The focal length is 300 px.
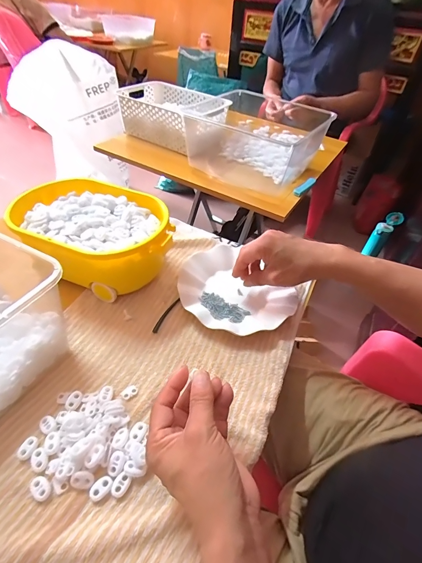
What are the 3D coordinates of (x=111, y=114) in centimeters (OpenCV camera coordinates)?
(-41.0, -68.4, 121.7)

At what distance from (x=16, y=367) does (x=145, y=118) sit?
29.64 inches

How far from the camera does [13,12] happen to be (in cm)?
159.2

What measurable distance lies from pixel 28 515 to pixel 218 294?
334mm

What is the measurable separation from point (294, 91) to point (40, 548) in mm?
1528

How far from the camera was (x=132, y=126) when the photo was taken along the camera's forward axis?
900mm

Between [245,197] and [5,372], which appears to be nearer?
[5,372]

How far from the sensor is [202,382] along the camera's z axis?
28.5cm

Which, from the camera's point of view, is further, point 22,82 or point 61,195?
point 22,82

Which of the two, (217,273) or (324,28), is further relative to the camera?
(324,28)

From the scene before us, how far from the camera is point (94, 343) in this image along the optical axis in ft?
1.33

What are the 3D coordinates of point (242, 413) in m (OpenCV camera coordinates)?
(0.037, 0.156, 0.351)

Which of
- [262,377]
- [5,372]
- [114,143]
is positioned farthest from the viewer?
[114,143]

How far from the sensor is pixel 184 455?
0.770ft

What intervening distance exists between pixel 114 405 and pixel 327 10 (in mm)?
1410

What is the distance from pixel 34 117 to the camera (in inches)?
46.18

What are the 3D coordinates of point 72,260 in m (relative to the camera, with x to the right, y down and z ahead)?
(-0.184, -0.028, 0.394)

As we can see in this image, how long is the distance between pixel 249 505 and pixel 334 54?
1429 mm

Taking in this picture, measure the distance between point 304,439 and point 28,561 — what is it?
362 mm

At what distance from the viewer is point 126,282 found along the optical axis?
439 mm

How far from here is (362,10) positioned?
3.255 feet

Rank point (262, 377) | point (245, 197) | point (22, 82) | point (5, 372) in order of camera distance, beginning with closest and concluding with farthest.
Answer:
point (5, 372) → point (262, 377) → point (245, 197) → point (22, 82)

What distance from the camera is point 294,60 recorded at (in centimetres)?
117.5
